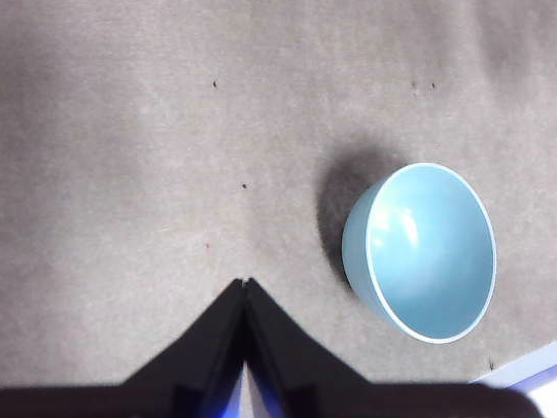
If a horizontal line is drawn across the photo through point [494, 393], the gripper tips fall above it.
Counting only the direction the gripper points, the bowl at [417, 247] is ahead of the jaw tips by 9.3 in.
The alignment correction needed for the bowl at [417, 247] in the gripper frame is 5.5 in right and 3.9 in down.
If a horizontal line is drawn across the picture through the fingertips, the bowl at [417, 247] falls above it.
